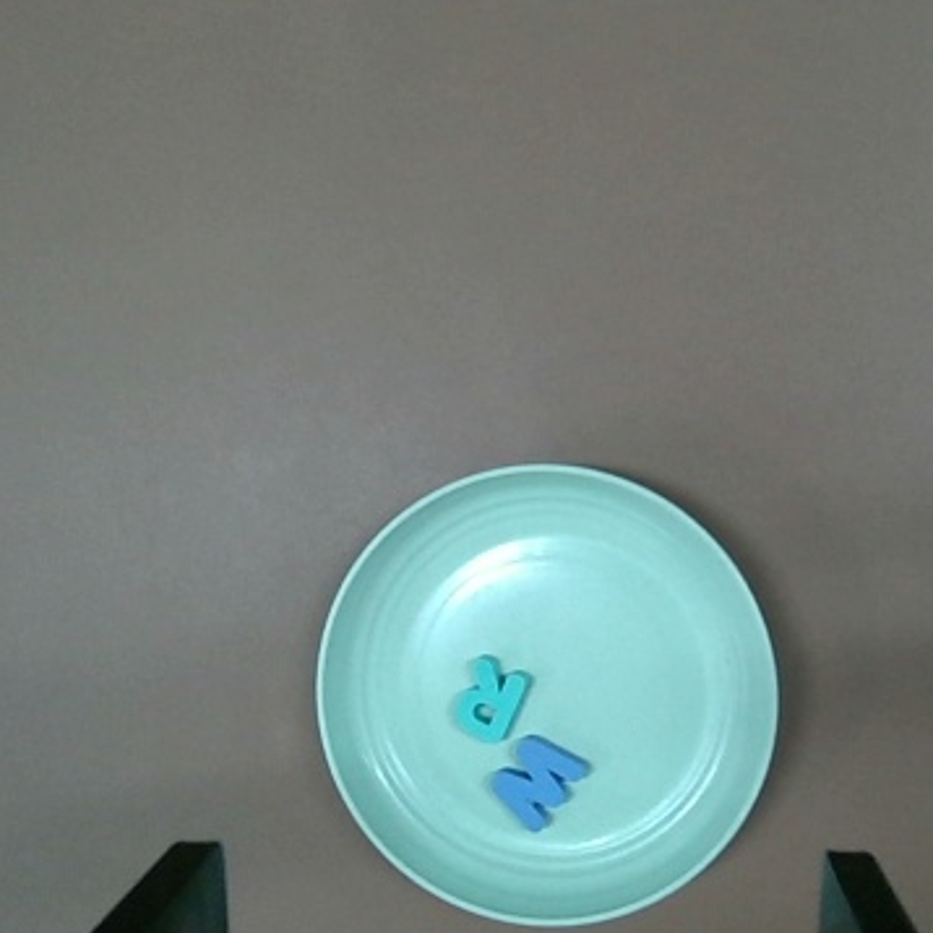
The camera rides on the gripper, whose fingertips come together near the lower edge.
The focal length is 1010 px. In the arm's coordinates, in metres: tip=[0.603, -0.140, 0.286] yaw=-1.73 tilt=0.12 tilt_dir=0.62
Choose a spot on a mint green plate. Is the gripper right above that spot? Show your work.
Mint green plate: at (561, 572)
Spot straight below the gripper: (624, 659)
Gap right in the picture ≈ -0.027 m
Gap up in the picture ≈ 0.038 m
Picture right, in the arm's axes = (cos(yaw), sin(yaw)) = (cos(-1.73), sin(-1.73)) = (-0.159, -0.987)
Picture up, in the arm's axes = (-sin(yaw), cos(yaw)) = (0.987, -0.159)
Move = gap right × picture right + gap up × picture up = -0.027 × (-0.159, -0.987) + 0.038 × (0.987, -0.159) = (0.042, 0.021) m
Goal = tip + move = (0.603, -0.140) + (0.042, 0.021) = (0.645, -0.119) m
Length of the move = √(0.042² + 0.021²) = 0.047 m
Lined up (within 0.02 m)? 0.047 ≥ 0.02, so no
